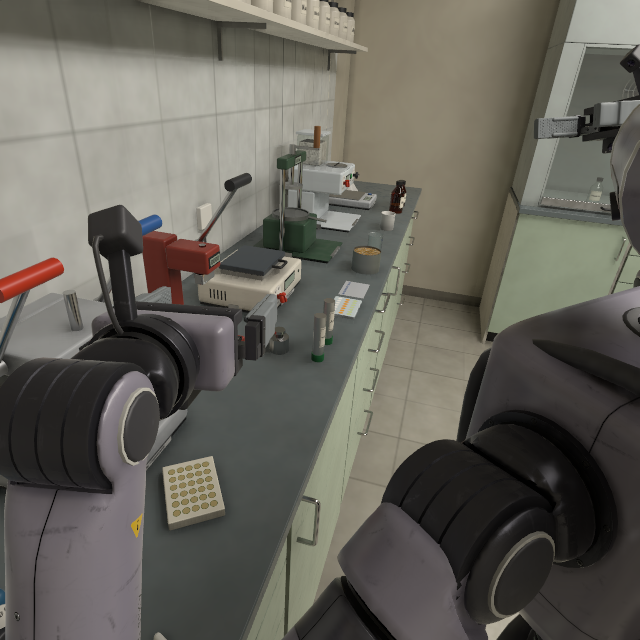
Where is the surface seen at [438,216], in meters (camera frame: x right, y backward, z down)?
(0.843, -3.184, -0.736)

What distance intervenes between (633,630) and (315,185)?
1.722 m

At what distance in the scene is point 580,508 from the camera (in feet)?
0.943

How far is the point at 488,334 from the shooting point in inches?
115.69

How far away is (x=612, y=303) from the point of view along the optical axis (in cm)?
43.4

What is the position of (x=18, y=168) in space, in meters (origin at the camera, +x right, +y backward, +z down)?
(-0.530, -0.786, -0.266)

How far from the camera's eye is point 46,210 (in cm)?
85.8

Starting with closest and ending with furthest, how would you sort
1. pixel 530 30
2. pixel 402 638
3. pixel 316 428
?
pixel 402 638 < pixel 316 428 < pixel 530 30

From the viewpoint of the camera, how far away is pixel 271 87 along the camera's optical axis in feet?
5.781

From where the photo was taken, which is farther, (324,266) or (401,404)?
(401,404)

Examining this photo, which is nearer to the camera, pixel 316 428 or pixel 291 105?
pixel 316 428

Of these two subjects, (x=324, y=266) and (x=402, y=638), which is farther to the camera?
(x=324, y=266)

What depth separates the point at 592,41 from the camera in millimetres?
2116

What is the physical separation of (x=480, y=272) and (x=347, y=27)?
1.846m

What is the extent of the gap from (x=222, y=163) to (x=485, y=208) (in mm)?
2167

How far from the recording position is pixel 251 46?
154.0cm

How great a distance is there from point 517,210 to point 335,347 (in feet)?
6.312

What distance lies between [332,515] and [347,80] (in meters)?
2.653

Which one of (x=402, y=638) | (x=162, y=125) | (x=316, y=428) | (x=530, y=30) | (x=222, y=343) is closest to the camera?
(x=402, y=638)

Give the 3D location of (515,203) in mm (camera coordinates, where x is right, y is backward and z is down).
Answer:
(1149, -2632, -685)

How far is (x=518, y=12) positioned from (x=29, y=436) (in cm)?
322.4

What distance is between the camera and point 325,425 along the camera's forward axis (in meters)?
0.847

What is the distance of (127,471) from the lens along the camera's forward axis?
21.7cm
